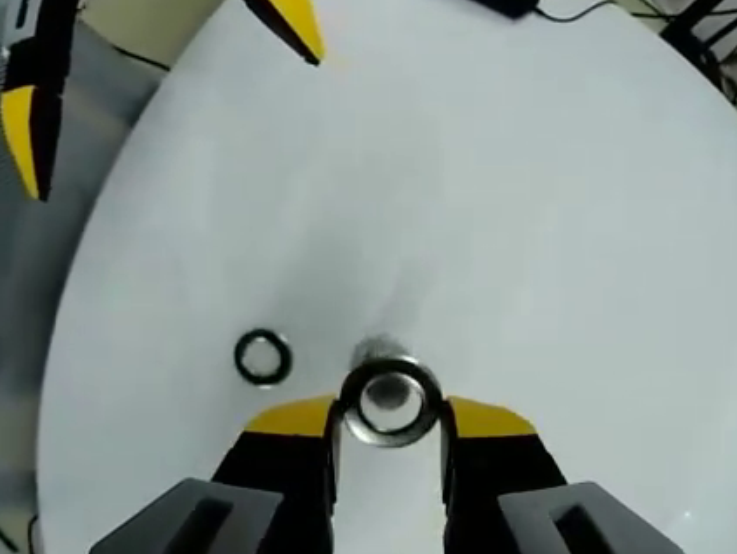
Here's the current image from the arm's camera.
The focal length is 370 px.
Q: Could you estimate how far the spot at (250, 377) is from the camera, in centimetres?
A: approximately 20.5 cm
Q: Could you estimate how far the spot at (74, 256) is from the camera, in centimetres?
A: approximately 21.1 cm
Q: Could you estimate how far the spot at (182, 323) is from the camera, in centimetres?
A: approximately 20.7 cm
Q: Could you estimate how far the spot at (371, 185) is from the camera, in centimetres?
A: approximately 21.3 cm
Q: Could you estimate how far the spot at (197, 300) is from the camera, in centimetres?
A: approximately 20.7 cm
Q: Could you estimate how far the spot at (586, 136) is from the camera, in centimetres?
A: approximately 21.9 cm
